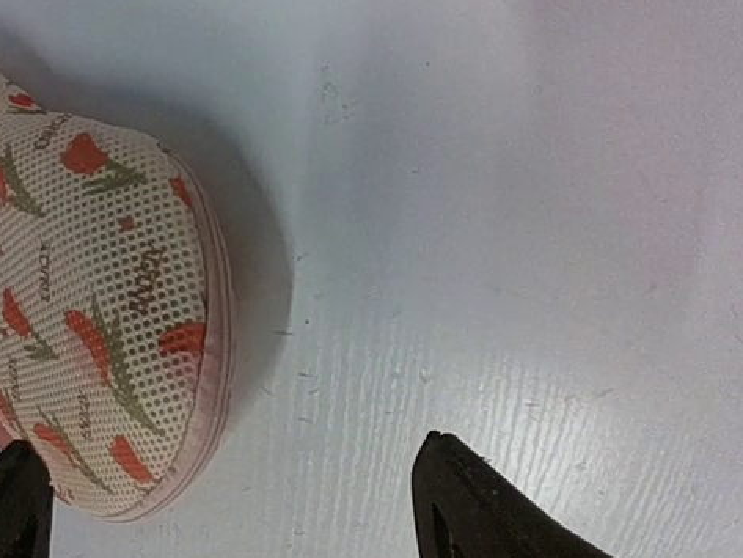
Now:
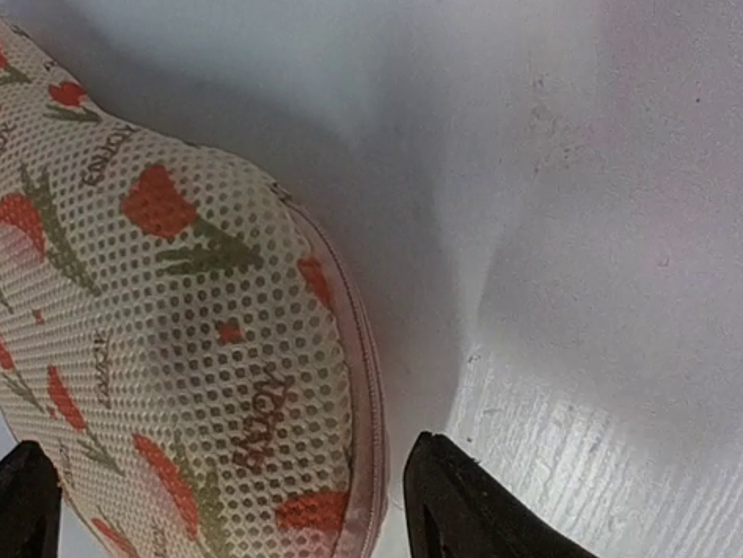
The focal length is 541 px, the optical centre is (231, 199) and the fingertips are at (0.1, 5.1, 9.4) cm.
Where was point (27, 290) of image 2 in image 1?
out of view
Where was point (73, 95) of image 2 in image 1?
[26, 100]
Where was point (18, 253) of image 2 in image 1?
out of view
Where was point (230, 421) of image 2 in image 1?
[127, 280]
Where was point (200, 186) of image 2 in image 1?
[111, 142]
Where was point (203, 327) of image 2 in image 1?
[110, 223]
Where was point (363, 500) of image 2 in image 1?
[216, 333]
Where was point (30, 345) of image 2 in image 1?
out of view
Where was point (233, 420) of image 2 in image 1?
[128, 279]
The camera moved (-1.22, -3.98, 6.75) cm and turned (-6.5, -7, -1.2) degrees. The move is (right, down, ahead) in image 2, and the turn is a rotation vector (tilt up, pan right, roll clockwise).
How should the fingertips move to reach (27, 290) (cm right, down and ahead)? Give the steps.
Same point in image 1: out of view, so can't triangulate
Depth ~ 15.3 cm
Right of the camera ~ -6.1 cm
Down from the camera ~ 2.7 cm
Offset = (right, down, depth) - fingertips = (-6.1, 2.7, 15.3) - (0.1, 5.1, 9.4) = (-6.2, -2.4, 5.9) cm
Between the fingers? no
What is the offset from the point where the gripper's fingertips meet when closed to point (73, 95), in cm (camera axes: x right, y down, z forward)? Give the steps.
Same point in image 1: (26, 100)
Lens distortion: small
With the camera's turn undone = (26, 100) rotated by (6.5, 7, 1.2) degrees = (97, 36)
Shift in y = 36 - 95 = -59 px
Pixels from centre = 36 - 199 = -163 px
Depth = (focal length * move down - pixels from centre * move ahead) / shift = (541 * (-3.98) - (-163) * 6.75) / (-59) = (-2153.18 - (-1100.25)) / (-59) = -1052.93 / (-59) = 17.8 cm
Right of the camera ~ -5.4 cm
Down from the camera ~ -3.6 cm
Offset = (right, down, depth) - fingertips = (-5.4, -3.6, 17.8) - (0.1, 5.1, 9.4) = (-5.5, -8.7, 8.4) cm
Between the fingers? no
